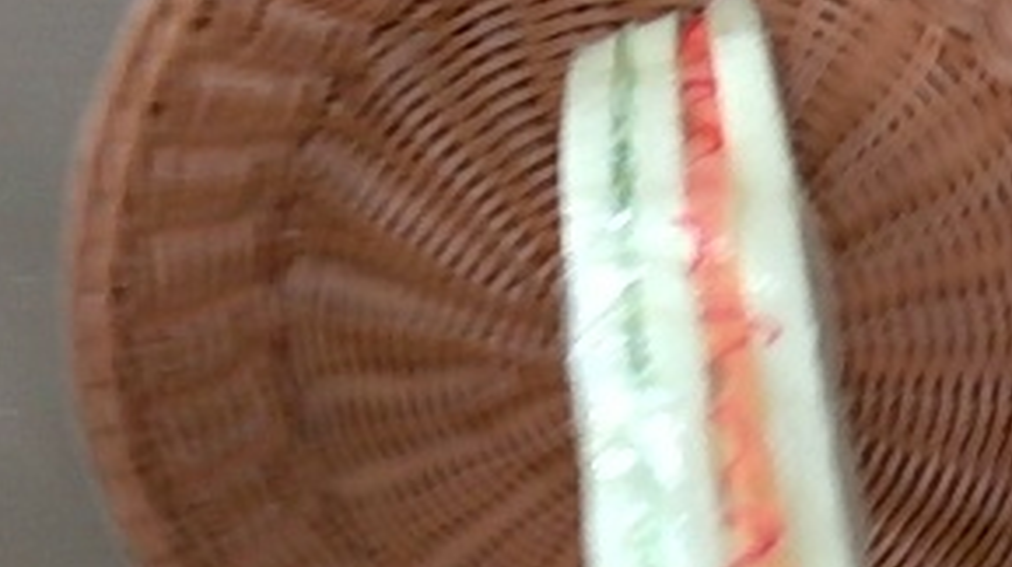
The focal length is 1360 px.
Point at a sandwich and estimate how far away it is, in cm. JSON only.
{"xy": [698, 372], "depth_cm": 27.3}
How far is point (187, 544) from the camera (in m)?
0.36
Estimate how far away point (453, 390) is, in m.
0.38
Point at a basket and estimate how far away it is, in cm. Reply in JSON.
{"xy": [274, 285], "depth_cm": 36.9}
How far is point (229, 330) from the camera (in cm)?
36.6
